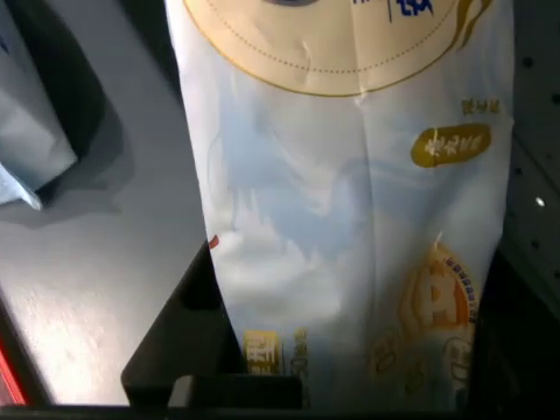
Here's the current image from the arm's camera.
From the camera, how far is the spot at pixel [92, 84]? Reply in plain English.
The estimated depth of the spot at pixel [92, 84] from the camera is 0.257 metres.

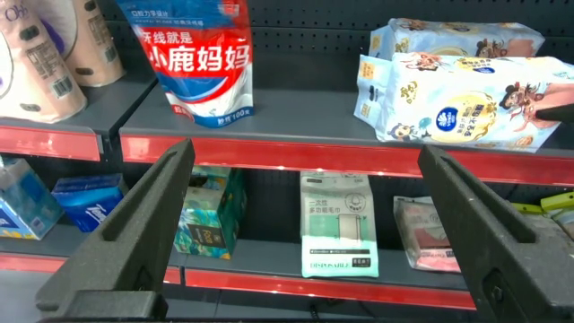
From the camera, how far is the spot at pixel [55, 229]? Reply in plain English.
The estimated depth of the spot at pixel [55, 229] from the camera is 0.712 metres.

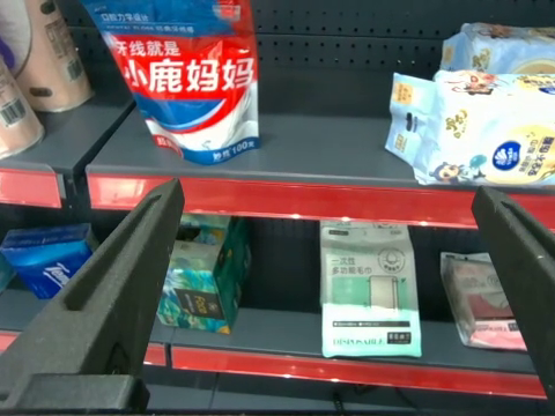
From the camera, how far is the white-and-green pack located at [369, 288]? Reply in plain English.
The estimated depth of the white-and-green pack located at [369, 288] from the camera is 0.644 metres.

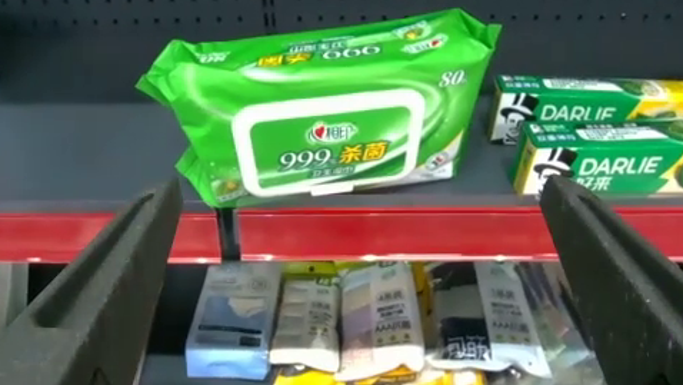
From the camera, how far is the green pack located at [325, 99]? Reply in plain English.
The estimated depth of the green pack located at [325, 99] from the camera is 0.288 metres.

